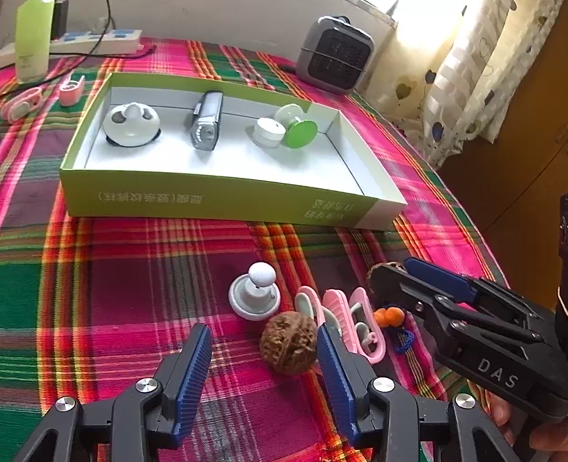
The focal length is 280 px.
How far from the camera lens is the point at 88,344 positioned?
0.326 ft

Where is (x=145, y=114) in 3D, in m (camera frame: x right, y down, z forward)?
(-0.104, -0.092, 0.189)

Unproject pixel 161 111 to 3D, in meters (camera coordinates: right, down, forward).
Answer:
(-0.110, -0.114, 0.231)

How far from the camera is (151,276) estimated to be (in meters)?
0.135

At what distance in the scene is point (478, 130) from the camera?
81.8cm

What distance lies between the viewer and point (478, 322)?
110 mm

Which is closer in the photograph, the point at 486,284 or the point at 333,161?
the point at 486,284

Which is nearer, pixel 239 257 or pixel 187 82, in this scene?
pixel 239 257

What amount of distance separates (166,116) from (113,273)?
0.163 metres

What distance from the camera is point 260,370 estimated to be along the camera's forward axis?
12.6 cm

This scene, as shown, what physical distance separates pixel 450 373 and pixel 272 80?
437mm

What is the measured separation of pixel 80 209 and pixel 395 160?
1.226ft

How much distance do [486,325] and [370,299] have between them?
0.281 ft

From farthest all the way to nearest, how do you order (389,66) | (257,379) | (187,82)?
(389,66), (187,82), (257,379)

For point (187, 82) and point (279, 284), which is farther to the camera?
point (187, 82)

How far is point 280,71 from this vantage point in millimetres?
451

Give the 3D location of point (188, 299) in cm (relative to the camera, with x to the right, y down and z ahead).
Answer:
(-4.8, 3.4, 13.6)

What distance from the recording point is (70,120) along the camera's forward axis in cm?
18.4

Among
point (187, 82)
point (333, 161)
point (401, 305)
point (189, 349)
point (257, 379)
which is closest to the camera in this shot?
point (189, 349)

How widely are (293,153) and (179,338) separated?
19.6 cm

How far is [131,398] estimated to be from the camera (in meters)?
0.061

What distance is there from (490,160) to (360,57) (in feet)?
2.468

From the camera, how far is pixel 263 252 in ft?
0.571
